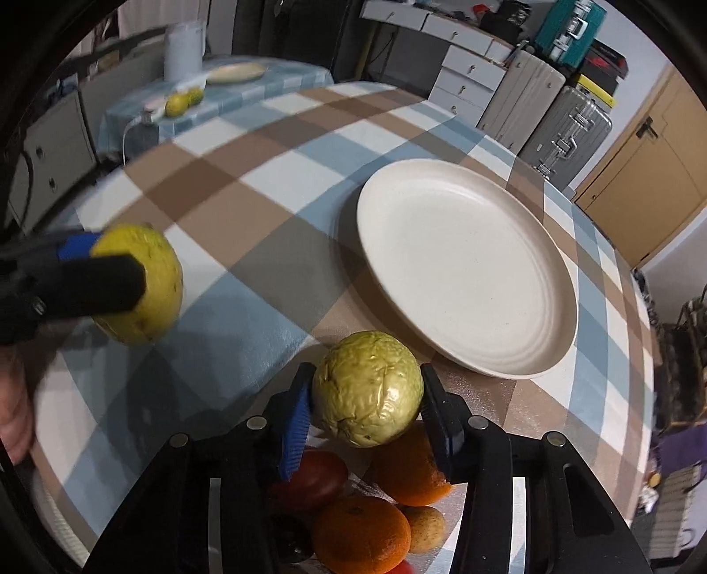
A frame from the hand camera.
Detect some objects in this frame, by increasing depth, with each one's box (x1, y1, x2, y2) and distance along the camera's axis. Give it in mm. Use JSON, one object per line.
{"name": "red tomato", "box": [270, 449, 349, 512], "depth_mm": 94}
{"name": "small brown potato", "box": [400, 506, 446, 554], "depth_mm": 95}
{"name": "white round plate", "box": [357, 159, 578, 379], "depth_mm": 200}
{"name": "white drawer cabinet", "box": [434, 68, 494, 109], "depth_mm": 1174}
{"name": "white drawer cabinet", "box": [429, 87, 484, 127], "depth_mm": 1290}

